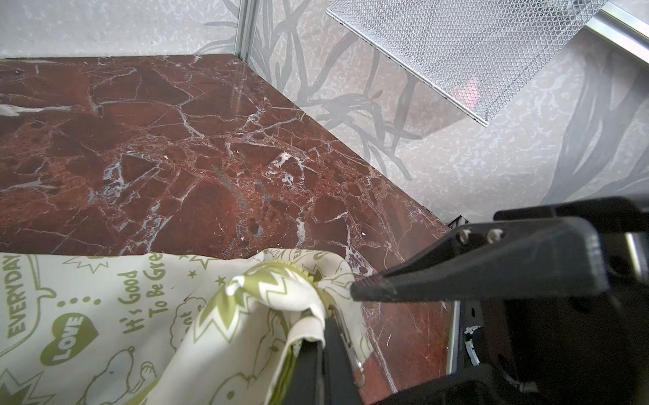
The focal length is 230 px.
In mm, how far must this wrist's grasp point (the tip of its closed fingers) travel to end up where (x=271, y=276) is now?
30

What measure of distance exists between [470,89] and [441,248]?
0.400 metres

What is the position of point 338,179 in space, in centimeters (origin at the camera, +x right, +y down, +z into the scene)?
(2.9, -4.2, 45.6)

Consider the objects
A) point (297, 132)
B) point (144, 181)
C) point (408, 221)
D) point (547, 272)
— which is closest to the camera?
point (547, 272)

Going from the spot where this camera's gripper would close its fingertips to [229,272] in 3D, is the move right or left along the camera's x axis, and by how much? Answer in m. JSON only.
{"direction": "left", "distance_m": 0.094}

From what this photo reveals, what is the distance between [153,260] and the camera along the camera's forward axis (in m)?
0.213

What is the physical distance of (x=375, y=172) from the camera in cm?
53.5

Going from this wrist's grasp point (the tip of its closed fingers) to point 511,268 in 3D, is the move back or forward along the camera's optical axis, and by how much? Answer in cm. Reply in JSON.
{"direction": "back", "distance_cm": 2.0}

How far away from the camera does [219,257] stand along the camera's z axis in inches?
10.51

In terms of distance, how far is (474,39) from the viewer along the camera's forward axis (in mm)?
394

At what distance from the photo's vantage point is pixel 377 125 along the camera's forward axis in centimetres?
57.7

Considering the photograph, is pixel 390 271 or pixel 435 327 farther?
pixel 435 327

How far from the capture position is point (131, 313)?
0.609 feet

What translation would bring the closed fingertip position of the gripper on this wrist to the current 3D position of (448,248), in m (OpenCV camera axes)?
(0.066, -0.028, 0.025)

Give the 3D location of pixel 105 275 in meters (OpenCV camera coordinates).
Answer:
(-0.179, 0.057, 0.187)

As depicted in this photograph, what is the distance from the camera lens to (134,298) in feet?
0.626

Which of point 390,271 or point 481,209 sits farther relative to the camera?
point 481,209

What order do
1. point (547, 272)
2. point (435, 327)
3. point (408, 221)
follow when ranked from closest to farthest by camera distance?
1. point (547, 272)
2. point (435, 327)
3. point (408, 221)

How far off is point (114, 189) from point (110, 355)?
0.176 metres

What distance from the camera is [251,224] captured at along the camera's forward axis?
312 millimetres

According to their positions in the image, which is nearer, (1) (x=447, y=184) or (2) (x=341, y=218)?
(2) (x=341, y=218)

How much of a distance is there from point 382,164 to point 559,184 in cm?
35.9

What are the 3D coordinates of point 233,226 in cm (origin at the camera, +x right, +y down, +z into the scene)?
(-11.8, 3.1, 29.7)

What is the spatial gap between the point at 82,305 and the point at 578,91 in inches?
27.49

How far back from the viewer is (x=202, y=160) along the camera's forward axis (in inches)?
13.51

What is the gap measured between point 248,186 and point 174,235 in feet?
0.392

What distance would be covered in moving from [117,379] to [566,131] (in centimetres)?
69.0
